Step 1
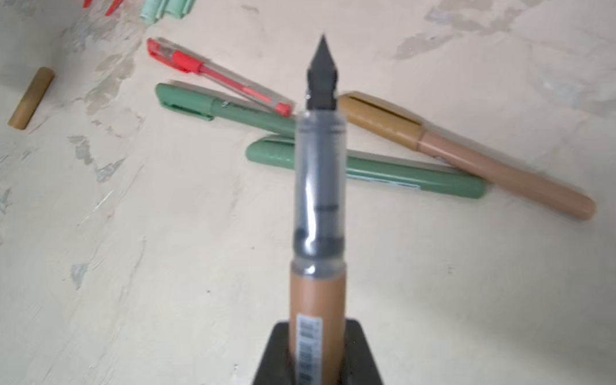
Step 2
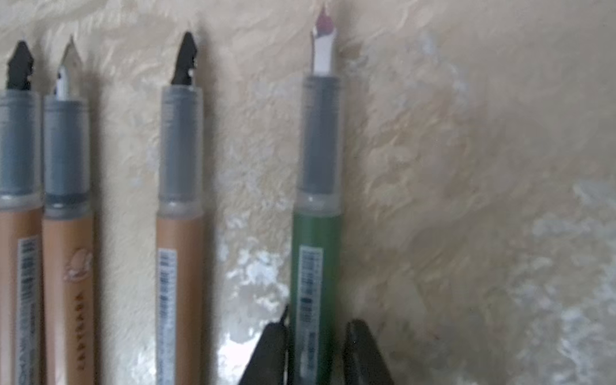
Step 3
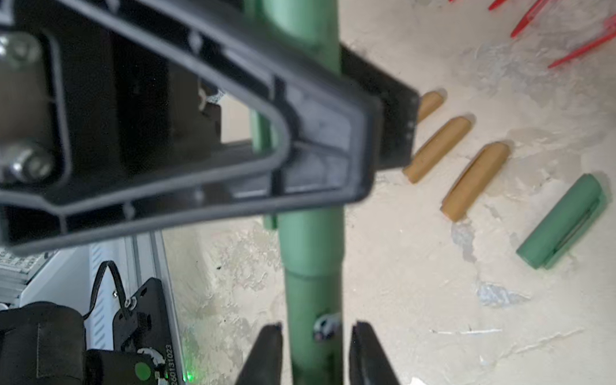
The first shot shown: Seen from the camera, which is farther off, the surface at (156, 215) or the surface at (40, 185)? The surface at (40, 185)
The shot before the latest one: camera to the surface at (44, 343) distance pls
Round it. Approx. 12 cm
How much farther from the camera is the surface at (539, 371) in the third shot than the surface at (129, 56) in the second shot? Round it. 11 cm
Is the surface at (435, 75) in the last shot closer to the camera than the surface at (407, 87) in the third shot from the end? No
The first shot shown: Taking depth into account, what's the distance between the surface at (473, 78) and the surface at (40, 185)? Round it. Approx. 35 cm
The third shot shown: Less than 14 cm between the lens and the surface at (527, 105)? No
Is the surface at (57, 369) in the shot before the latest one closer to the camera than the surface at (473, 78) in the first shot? Yes
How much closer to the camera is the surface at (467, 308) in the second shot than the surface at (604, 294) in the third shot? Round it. 11 cm
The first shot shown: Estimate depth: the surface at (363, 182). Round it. Approx. 22 cm
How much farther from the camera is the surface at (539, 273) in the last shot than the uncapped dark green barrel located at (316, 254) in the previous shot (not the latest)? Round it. 13 cm
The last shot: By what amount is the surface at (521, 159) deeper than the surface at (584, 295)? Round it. Approx. 4 cm
